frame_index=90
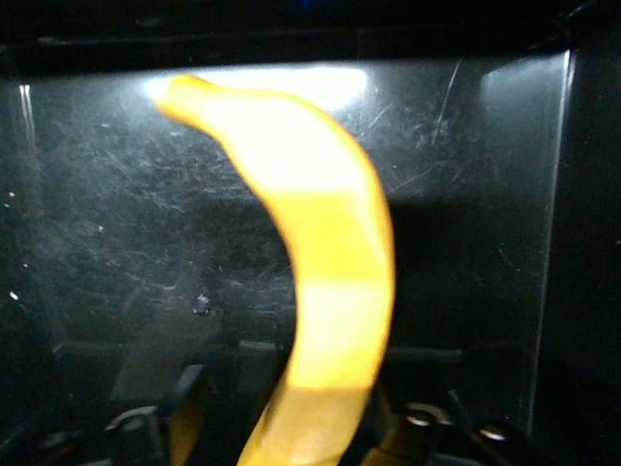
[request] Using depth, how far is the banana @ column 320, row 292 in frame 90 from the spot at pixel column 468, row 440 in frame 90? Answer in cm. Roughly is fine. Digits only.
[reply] 6
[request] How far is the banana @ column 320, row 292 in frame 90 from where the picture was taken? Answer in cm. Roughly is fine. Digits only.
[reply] 11
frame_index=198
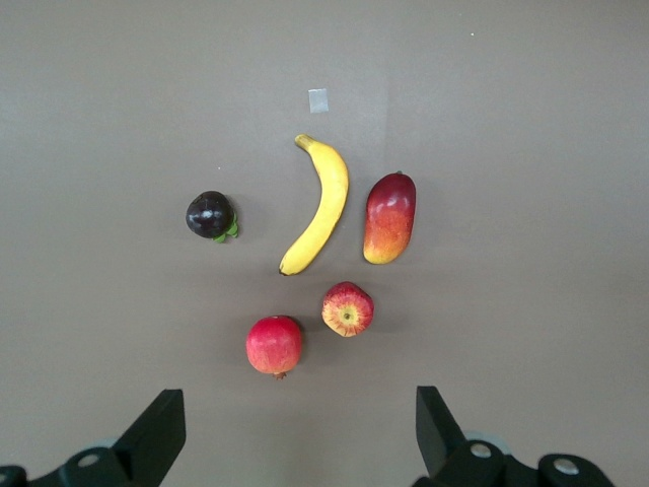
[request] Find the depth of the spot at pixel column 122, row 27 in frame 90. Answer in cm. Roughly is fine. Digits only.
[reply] 14
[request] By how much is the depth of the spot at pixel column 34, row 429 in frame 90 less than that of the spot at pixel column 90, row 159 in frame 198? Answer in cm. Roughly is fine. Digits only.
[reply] 36
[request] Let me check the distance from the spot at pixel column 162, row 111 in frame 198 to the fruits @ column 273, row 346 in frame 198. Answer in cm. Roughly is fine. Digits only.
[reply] 35
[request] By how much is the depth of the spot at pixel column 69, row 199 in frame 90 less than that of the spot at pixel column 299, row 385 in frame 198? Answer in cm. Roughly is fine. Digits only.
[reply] 43
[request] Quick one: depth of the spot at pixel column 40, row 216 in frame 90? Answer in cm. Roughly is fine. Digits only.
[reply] 16
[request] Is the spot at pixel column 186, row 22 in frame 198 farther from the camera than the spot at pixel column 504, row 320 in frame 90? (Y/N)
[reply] Y
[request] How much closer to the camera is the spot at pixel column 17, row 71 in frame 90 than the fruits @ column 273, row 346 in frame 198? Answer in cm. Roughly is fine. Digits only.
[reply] 37
